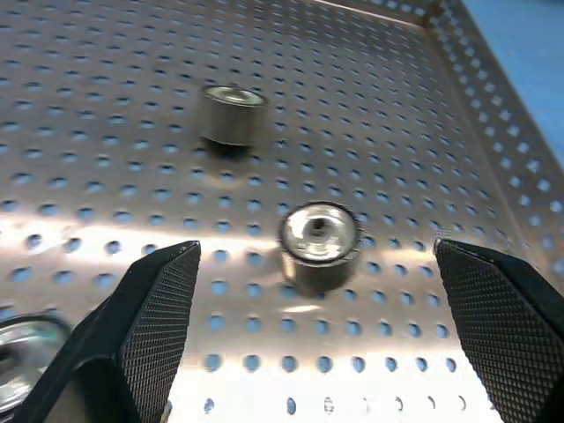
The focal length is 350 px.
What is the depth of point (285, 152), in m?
0.269
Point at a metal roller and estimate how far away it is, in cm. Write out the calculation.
Pixel: (320, 233)
Endpoints: (319, 202), (319, 293)
Apparent size = 293 - 202 = 91 px
Real size ≈ 5.4 cm
Distance from the camera = focal length × real size / apparent size = 350 × 5.4 / 91 = 20.8 cm
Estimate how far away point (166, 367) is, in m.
0.076
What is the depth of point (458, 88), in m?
0.377
